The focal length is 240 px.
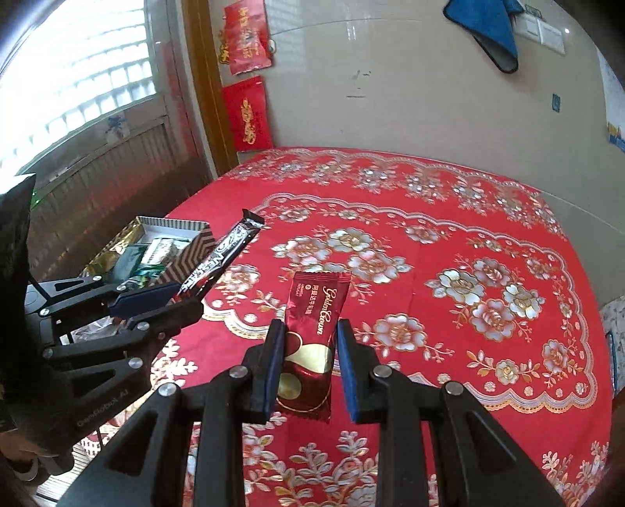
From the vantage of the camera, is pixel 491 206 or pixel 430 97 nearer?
pixel 491 206

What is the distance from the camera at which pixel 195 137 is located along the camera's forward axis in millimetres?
661

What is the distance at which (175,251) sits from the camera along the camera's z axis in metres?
0.30

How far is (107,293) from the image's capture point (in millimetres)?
118

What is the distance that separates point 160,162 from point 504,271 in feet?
2.79

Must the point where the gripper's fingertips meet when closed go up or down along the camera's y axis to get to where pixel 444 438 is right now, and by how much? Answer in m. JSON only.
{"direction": "down", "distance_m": 0.018}

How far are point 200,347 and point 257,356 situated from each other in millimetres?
167

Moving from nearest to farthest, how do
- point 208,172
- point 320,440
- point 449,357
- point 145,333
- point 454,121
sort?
point 145,333
point 320,440
point 449,357
point 454,121
point 208,172

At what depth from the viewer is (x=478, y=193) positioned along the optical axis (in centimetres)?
39.3

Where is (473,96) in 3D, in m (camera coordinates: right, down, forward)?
(0.397, -0.404, 0.373)

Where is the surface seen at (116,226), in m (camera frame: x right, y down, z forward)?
(-0.540, -0.104, 0.508)

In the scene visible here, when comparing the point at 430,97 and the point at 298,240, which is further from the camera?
the point at 430,97

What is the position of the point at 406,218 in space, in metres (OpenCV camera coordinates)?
(0.150, -0.070, 0.347)

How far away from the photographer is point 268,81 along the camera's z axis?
56.7cm

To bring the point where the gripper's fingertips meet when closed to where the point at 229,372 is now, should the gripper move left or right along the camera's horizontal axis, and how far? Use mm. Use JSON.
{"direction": "left", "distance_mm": 31}

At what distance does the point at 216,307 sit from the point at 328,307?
0.18 metres

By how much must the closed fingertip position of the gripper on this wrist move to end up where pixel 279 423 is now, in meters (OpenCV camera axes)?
(-0.026, 0.094, 0.034)

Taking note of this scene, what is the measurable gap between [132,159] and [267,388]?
722 mm

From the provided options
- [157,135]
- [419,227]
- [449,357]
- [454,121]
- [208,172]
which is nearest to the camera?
[449,357]

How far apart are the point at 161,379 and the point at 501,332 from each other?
1.176 feet

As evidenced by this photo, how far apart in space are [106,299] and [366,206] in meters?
0.37

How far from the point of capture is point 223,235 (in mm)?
363

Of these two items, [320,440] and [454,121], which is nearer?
[320,440]

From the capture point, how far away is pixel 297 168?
1.774 ft

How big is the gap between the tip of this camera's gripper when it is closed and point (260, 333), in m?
0.12

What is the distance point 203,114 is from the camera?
0.62 m

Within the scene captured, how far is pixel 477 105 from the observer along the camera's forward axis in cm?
38.4
